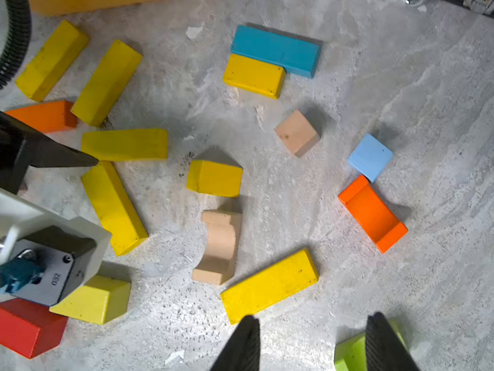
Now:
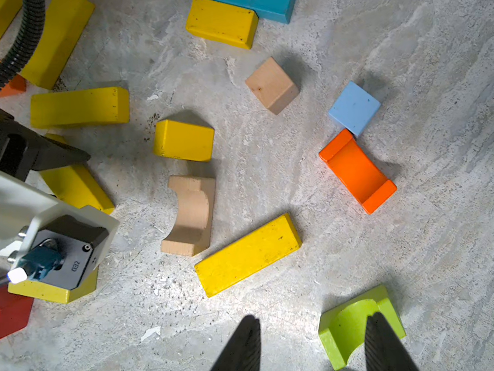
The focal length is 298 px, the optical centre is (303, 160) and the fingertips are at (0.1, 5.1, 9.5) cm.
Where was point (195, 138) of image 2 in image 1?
[225, 176]
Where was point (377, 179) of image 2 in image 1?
[389, 220]
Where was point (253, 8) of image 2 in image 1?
[282, 65]
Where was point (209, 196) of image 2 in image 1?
[236, 230]
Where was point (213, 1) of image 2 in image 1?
[247, 58]
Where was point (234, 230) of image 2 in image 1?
[257, 262]
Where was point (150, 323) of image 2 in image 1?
[174, 346]
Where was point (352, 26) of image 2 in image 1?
[369, 83]
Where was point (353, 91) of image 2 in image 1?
[369, 142]
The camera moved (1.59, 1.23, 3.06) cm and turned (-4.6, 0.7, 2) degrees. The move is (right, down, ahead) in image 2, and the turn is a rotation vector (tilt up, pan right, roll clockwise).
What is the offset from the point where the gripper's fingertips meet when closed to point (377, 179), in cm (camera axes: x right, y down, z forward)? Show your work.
Match in image 1: (389, 220)
Lens distortion: small, but non-square pixels can throw off triangulation
Depth by eye ≈ 24.2 cm
Right of the camera = (x - centre x) · depth / focal length = (377 - 303) · 24.2 / 298 = 6.0 cm
Down from the camera = (y - centre y) · depth / focal length = (179 - 160) · 24.2 / 298 = 1.5 cm
From the fingertips = (right, down, depth) - fingertips = (6.0, 1.5, 24.2) - (0.1, 5.1, 9.5) = (5.9, -3.6, 14.7) cm
Is that point where the fingertips would close? no
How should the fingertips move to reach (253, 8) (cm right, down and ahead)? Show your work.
Match in image 1: (282, 65)
Lens distortion: small, but non-square pixels can throw off triangulation
Depth by eye ≈ 26.4 cm
Right of the camera ≈ -4.4 cm
Down from the camera ≈ -12.6 cm
From the fingertips = (right, down, depth) - fingertips = (-4.4, -12.6, 26.4) - (0.1, 5.1, 9.5) = (-4.5, -17.7, 16.9) cm
Is that point where the fingertips would close? no
